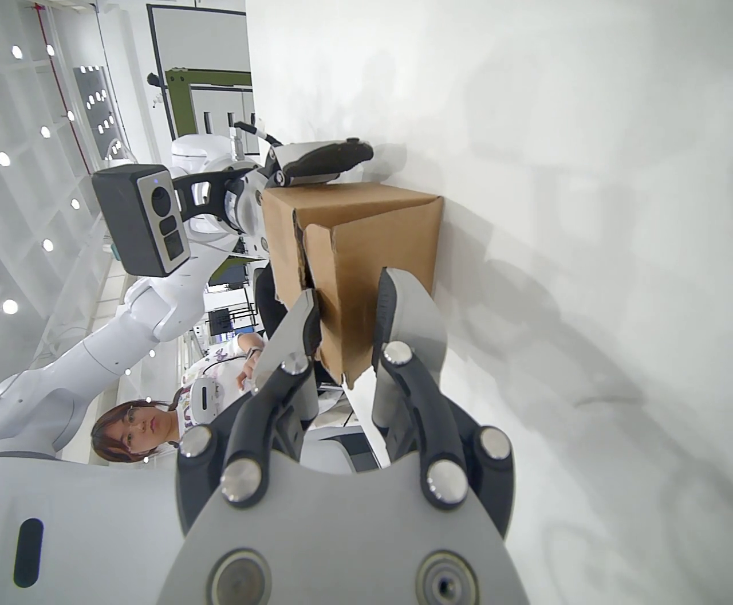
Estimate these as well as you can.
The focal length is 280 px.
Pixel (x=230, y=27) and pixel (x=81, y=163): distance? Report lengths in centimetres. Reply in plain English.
The real-world distance between pixel (x=230, y=27) and pixel (x=81, y=163) is approximately 576.0 centimetres.

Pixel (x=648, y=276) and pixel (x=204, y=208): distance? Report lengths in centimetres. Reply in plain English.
The real-world distance between pixel (x=648, y=276) and pixel (x=204, y=208) is approximately 28.1 centimetres.

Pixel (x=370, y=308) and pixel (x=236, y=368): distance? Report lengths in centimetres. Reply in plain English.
The real-world distance between pixel (x=370, y=308) and pixel (x=236, y=368) is approximately 90.5 centimetres.

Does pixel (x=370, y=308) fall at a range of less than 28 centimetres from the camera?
Yes

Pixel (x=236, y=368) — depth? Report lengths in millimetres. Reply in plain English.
The camera sees pixel (x=236, y=368) at a depth of 884 millimetres.

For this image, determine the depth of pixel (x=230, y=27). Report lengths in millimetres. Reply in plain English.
Measured from the camera, pixel (x=230, y=27) is 1074 millimetres away.

